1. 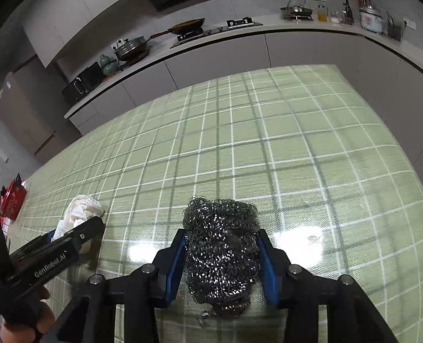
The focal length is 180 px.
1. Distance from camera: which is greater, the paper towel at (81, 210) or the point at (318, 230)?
the paper towel at (81, 210)
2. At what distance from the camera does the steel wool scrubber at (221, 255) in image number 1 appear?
about 0.092 meters
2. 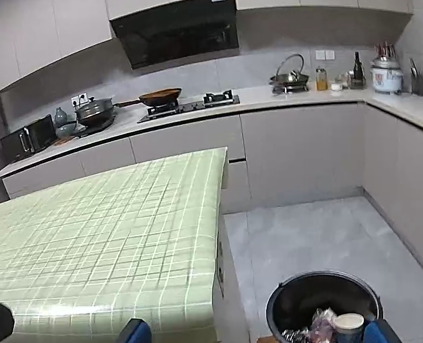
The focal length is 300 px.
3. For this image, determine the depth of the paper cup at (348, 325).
about 0.552 meters
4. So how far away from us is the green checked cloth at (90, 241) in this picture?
about 0.589 meters
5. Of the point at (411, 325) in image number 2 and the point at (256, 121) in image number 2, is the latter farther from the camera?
yes
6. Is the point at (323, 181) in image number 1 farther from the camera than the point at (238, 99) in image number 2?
no
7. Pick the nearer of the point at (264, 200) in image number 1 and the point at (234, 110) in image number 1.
the point at (264, 200) in image number 1
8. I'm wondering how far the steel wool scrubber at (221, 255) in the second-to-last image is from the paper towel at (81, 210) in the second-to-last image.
about 0.161 meters
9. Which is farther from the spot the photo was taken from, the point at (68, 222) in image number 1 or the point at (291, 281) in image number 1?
the point at (68, 222) in image number 1
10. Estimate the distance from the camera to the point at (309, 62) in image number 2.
about 2.374 meters
